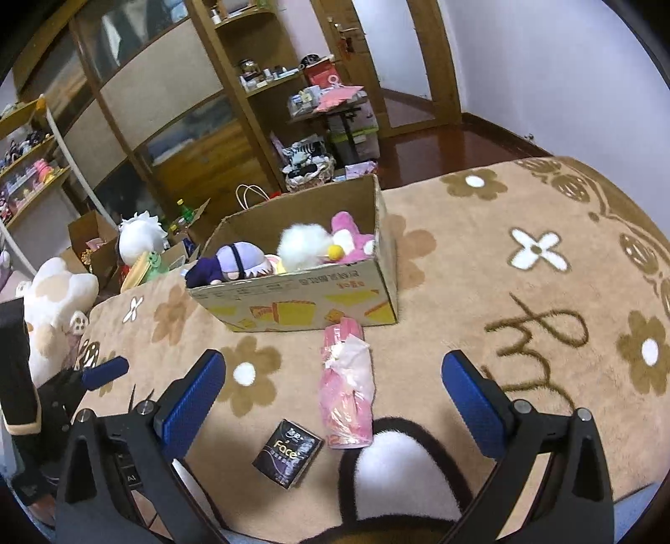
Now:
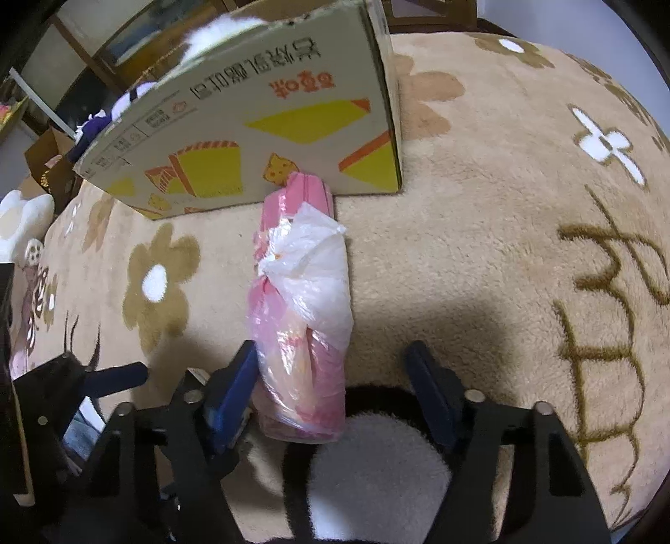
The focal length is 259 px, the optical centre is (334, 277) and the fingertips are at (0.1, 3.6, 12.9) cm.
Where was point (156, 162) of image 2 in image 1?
[261, 304]
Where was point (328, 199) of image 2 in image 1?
[360, 330]
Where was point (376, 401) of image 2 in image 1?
[389, 425]
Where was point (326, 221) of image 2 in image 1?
[360, 342]
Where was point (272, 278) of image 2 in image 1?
[335, 369]
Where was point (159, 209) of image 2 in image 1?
[245, 326]
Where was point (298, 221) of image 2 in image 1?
[347, 342]
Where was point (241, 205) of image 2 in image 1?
[308, 330]
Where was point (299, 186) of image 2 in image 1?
[346, 325]
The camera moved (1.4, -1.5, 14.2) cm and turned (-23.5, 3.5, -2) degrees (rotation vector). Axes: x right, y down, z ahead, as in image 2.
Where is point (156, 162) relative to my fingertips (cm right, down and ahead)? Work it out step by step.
In image 1: (261, 304)
Lens distortion: too large to triangulate
Depth ~ 12.2 cm
Right of the camera ~ -11.2 cm
Down from the camera ~ -7.2 cm
Offset = (right, down, depth) - fingertips = (-11.2, -7.2, 12.2) - (0.1, 3.6, 12.9) = (-11.3, -10.8, -0.7) cm
Between the fingers? no
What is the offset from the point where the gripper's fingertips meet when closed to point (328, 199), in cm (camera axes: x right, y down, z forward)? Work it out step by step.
In image 1: (360, 330)
Lens distortion: too large to triangulate
Depth ~ 13.9 cm
Right of the camera = (x - centre x) * depth / focal length = (328 - 334) * 13.9 / 259 = -0.3 cm
Down from the camera = (y - centre y) * depth / focal length = (199 - 277) * 13.9 / 259 = -4.2 cm
Offset = (right, down, depth) - fingertips = (-0.3, -4.2, 13.9) - (0.1, 3.6, 12.9) = (-0.4, -7.8, 1.0) cm
Between the fingers? no
